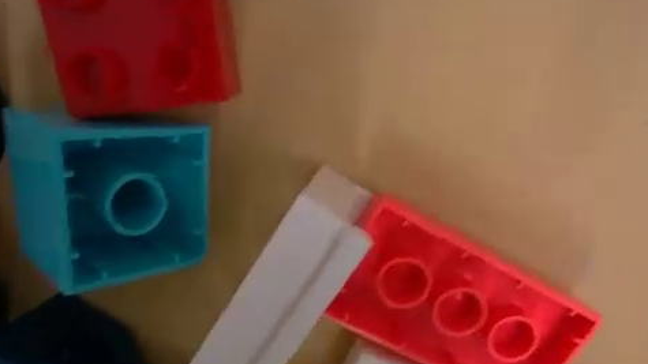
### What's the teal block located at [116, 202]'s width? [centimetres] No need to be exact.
Somewhere near 4cm.

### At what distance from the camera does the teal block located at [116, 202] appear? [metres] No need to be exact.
It's about 0.11m away.

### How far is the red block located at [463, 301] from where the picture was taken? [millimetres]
About 131mm from the camera.

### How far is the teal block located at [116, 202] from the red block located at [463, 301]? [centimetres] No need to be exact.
8cm or so.

